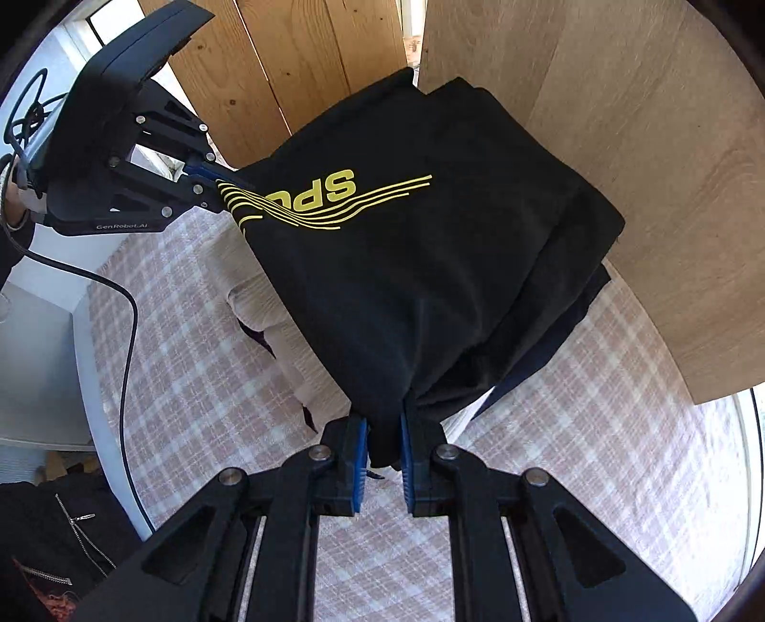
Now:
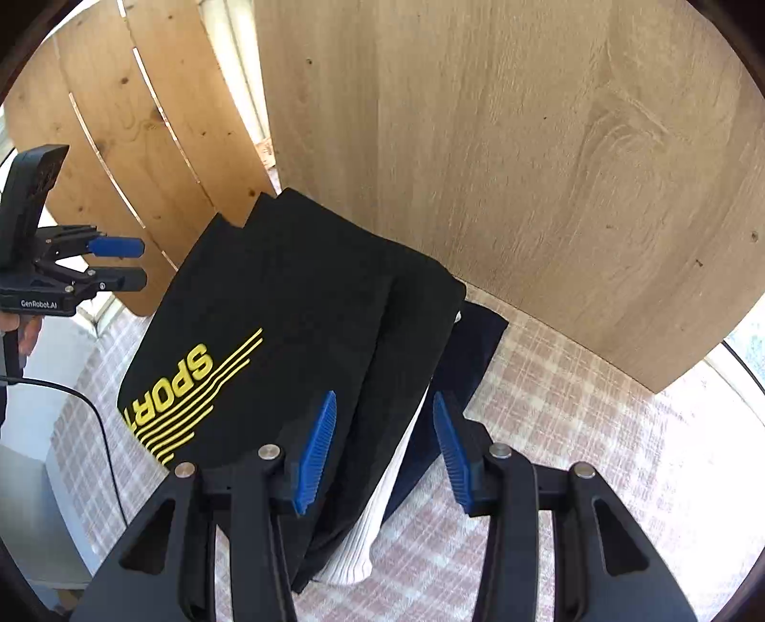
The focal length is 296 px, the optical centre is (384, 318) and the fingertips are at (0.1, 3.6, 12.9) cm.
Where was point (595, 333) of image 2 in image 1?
[670, 324]
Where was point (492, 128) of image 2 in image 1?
[653, 114]
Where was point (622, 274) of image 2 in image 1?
[712, 281]
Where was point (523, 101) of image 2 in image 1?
[686, 105]
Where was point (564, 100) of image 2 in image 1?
[717, 121]
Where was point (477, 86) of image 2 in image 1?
[653, 74]
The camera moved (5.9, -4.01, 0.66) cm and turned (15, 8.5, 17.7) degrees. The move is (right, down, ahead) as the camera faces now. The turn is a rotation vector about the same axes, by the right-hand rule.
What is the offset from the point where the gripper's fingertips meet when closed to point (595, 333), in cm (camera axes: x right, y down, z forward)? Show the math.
In image 1: (670, 324)
Lens distortion: too large to triangulate
Depth ≈ 24.4 cm
Right of the camera ≈ 21.5 cm
Down from the camera ≈ 1.5 cm
Offset = (right, down, depth) - fingertips = (21.5, 1.5, 24.4) - (0.1, 3.6, 12.9) = (21.4, -2.1, 11.5) cm
Would the fingertips close on that exact spot? no
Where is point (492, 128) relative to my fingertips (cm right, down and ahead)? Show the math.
In image 1: (653, 114)
Lens distortion: too large to triangulate
Depth ≈ 18.1 cm
Right of the camera ≈ 8.3 cm
Down from the camera ≈ -14.5 cm
Offset = (right, down, depth) - fingertips = (8.3, -14.5, 18.1) - (0.1, 3.6, 12.9) = (8.2, -18.1, 5.2) cm
Would the fingertips close on that exact spot? no
